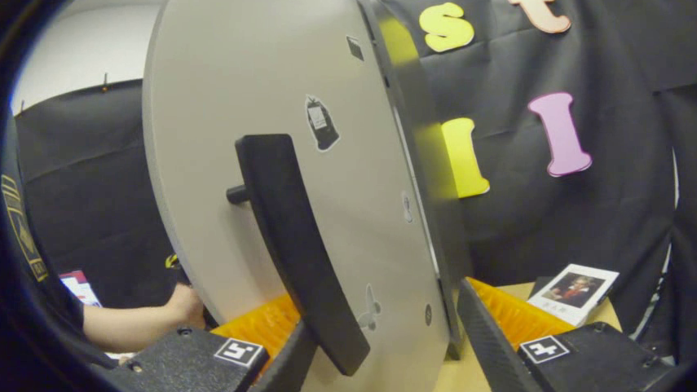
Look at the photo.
How far away does the spot at pixel (532, 70) sit from the point where this was shot? about 55.4 centimeters
What is the depth value of the spot at pixel (538, 350)? about 5.6 centimeters
Is the gap between the camera and the spot at pixel (357, 38) smaller than 60 centimeters? yes
Quick one: depth of the spot at pixel (517, 236)? about 68.4 centimeters
distance the spot at pixel (510, 140) and the spot at pixel (532, 70) about 27.4 centimeters
The spot at pixel (510, 140) — depth? about 65.0 centimeters
From this vantage point, how far off is the spot at pixel (544, 120)? about 57.2 centimeters
